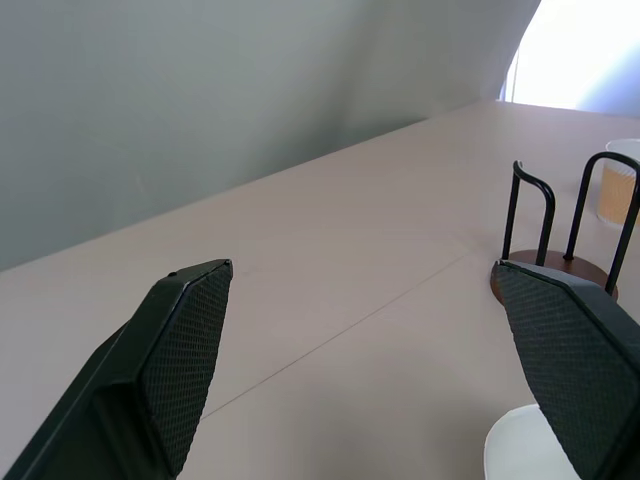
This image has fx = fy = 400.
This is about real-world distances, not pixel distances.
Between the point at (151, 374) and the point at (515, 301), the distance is 8.1 cm.
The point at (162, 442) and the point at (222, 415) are 24.4 cm apart.
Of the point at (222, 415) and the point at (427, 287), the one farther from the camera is the point at (427, 287).
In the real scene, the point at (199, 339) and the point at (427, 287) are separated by 32.7 cm, point to point.
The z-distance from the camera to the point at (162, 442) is 6.4 cm.
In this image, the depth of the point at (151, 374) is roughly 6.1 cm.
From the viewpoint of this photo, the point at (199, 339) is 7.9 cm away.
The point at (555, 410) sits 7.7 cm from the camera.
